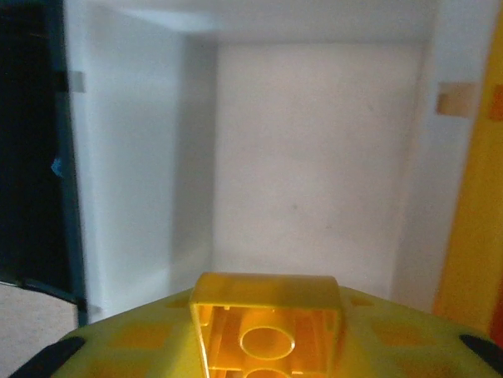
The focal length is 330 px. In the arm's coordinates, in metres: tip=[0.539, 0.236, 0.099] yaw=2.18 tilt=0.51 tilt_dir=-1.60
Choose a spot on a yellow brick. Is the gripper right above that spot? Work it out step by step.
Yellow brick: at (265, 329)
Spot straight below the gripper: (269, 302)
Error right in the image ≈ 0.006 m
Error up in the image ≈ 0.003 m
Image right, in the arm's axes = (cos(yaw), sin(yaw)) = (cos(2.18), sin(2.18)) = (-0.572, 0.820)
Image up, in the arm's axes = (-sin(yaw), cos(yaw)) = (-0.820, -0.572)
Move = error right · image right + error up · image up = 0.006 · (-0.572, 0.820) + 0.003 · (-0.820, -0.572) = (-0.006, 0.003) m
Target = tip + move = (0.539, 0.236) + (-0.006, 0.003) = (0.533, 0.239) m
Length of the move = √((-0.006)² + 0.003²) = 0.007 m
Lined up (within 0.02 m)? 0.007 < 0.02, so yes
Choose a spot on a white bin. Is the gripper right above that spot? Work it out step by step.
White bin: at (322, 145)
Spot straight below the gripper: (269, 302)
Error right in the image ≈ -0.005 m (measured in the arm's xy plane; from this camera angle, the point appears right of the landing spot)
Error up in the image ≈ 0.040 m
Image right, in the arm's axes = (cos(yaw), sin(yaw)) = (cos(2.18), sin(2.18)) = (-0.572, 0.820)
Image up, in the arm's axes = (-sin(yaw), cos(yaw)) = (-0.820, -0.572)
Move = error right · image right + error up · image up = -0.005 · (-0.572, 0.820) + 0.040 · (-0.820, -0.572) = (-0.030, -0.027) m
Target = tip + move = (0.539, 0.236) + (-0.030, -0.027) = (0.509, 0.209) m
Length of the move = √((-0.030)² + (-0.027)²) = 0.040 m
Lined up (within 0.02 m)? 0.040 ≥ 0.02, so no
